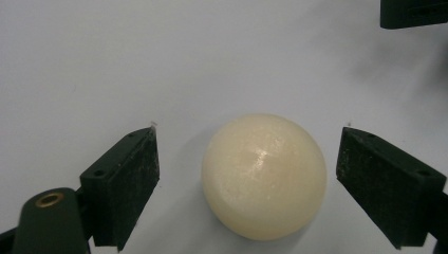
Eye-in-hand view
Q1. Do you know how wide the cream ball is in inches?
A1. 2.5 inches

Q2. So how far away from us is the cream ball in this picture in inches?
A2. 4.3 inches

